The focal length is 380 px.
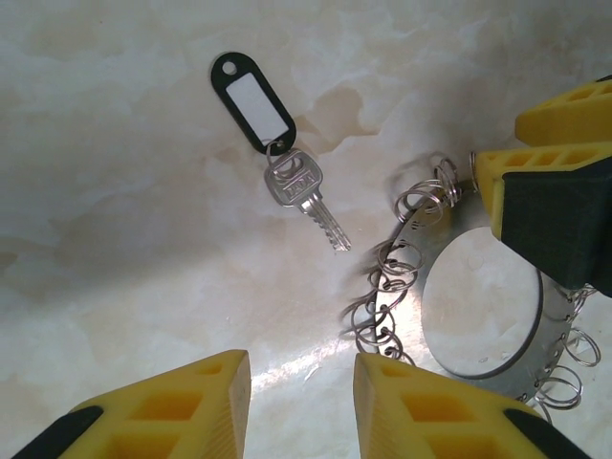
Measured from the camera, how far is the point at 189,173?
16.0 centimetres

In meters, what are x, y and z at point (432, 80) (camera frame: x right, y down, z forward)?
(0.070, -0.079, 0.195)

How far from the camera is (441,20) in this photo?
196mm

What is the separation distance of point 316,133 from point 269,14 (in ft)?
0.185

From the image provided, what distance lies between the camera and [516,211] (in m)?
0.153

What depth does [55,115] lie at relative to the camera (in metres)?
0.144

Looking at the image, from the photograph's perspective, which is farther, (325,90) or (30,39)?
(325,90)

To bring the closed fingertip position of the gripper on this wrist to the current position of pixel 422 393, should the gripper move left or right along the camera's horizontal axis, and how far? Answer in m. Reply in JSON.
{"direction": "right", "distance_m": 0.023}

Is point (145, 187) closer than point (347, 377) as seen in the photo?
Yes

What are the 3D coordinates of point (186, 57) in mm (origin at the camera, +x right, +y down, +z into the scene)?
(-48, -74, 158)

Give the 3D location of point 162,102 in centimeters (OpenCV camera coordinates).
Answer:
(-5.7, -5.4, 15.6)

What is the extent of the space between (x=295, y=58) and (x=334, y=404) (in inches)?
6.56

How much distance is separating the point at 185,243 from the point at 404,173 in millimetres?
113

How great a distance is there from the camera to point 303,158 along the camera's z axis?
17.5 cm

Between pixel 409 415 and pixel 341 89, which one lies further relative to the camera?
pixel 341 89

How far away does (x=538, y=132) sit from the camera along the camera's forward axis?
0.191 metres

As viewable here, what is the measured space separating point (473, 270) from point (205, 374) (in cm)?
17.6

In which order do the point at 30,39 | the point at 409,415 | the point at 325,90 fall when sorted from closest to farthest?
the point at 409,415 < the point at 30,39 < the point at 325,90

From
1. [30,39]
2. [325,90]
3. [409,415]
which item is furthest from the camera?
[325,90]

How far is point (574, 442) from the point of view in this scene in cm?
24.2

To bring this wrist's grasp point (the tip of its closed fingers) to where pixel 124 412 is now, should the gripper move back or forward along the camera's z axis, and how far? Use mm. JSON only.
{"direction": "back", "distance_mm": 30}

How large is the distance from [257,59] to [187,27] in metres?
0.032

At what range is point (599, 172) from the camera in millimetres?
123

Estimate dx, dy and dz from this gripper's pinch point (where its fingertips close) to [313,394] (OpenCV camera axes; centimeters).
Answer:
(0.6, 4.4, 8.9)

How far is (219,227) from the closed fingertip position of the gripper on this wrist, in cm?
8.8

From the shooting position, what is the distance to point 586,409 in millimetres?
243

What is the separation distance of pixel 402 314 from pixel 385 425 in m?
0.138
